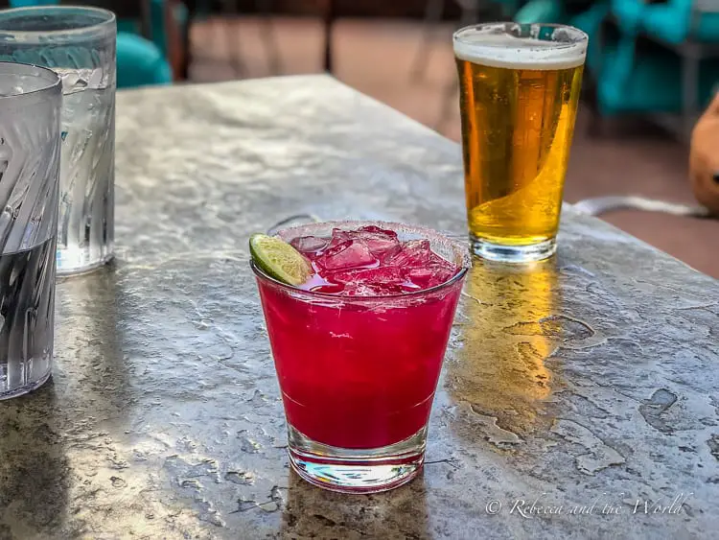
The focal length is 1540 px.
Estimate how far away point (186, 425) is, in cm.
74.7
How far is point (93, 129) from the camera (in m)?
0.919
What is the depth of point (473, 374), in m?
0.802
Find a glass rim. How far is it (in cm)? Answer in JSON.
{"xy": [374, 296], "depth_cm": 65.8}
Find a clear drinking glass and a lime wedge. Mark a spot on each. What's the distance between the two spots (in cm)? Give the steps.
Clear drinking glass: at (359, 369), depth: about 67.5 cm
Lime wedge: at (279, 259), depth: about 69.0 cm
Offset in the image plane: about 6.0 cm
Depth offset = 69.0 - 67.5 = 1.5 cm
Straight-line distance = sqrt(offset in the image plane^2 + depth offset^2) = sqrt(6.0^2 + 1.5^2) = 6.2 cm
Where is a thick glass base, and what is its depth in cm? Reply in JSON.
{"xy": [357, 463], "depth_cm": 68.8}
